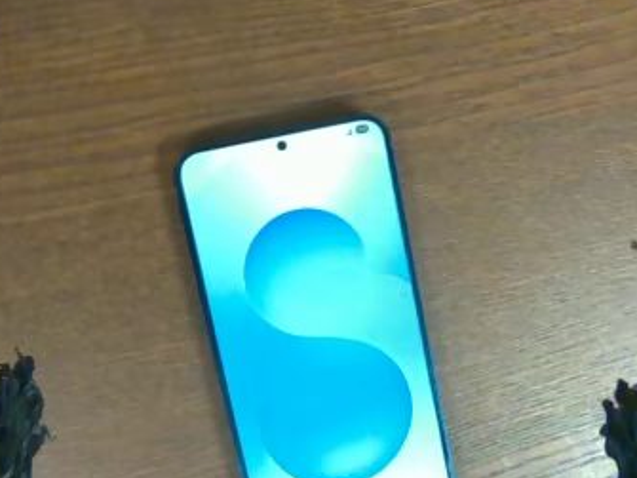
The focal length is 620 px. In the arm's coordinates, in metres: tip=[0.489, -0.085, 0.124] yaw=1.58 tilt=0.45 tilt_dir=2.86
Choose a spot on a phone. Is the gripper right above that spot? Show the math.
Phone: at (291, 208)
Where the gripper would land: (286, 278)
Error right in the picture ≈ 0.001 m
Error up in the picture ≈ 0.024 m
Picture right, in the arm's axes = (cos(yaw), sin(yaw)) = (cos(1.58), sin(1.58)) = (-0.009, 1.000)
Picture up, in the arm's axes = (-sin(yaw), cos(yaw)) = (-1.000, -0.009)
Move = error right × picture right + error up × picture up = 0.001 × (-0.009, 1.000) + 0.024 × (-1.000, -0.009) = (-0.024, 0.001) m
New position = tip + move = (0.489, -0.085) + (-0.024, 0.001) = (0.465, -0.084) m
Length of the move = √((-0.024)² + 0.001²) = 0.024 m
Lined up (within 0.02 m)? 0.024 ≥ 0.02, so no
